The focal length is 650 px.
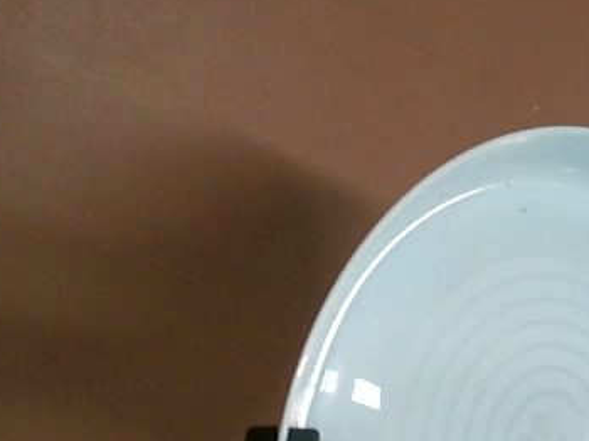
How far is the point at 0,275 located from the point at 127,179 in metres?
0.07

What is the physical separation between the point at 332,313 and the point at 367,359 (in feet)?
0.06

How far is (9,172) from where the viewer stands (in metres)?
0.31

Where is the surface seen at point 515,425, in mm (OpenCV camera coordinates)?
(68, 62, 194)

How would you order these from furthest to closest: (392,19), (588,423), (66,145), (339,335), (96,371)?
(392,19), (96,371), (66,145), (588,423), (339,335)

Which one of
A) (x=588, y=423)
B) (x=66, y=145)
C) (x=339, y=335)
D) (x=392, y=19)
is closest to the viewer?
(x=339, y=335)

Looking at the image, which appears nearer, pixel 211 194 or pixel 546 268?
pixel 546 268

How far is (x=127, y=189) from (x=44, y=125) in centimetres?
4.8

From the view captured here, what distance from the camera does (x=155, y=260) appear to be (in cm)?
34.0

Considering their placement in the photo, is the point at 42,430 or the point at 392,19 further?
the point at 392,19

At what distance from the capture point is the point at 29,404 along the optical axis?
0.33 m

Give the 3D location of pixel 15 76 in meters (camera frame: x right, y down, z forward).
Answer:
(-0.126, -0.065, 0.302)

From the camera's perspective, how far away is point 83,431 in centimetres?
33.9

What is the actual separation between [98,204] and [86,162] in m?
0.02

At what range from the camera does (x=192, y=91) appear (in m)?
0.33

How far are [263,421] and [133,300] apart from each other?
10.7 centimetres

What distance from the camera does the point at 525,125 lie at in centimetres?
42.3

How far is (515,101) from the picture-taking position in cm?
41.7

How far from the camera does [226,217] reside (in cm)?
35.2

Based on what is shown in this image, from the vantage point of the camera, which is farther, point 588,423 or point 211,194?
point 211,194

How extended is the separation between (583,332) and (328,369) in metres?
0.09

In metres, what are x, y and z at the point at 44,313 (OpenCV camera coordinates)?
(-0.121, 0.046, 0.323)

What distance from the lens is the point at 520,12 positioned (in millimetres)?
408
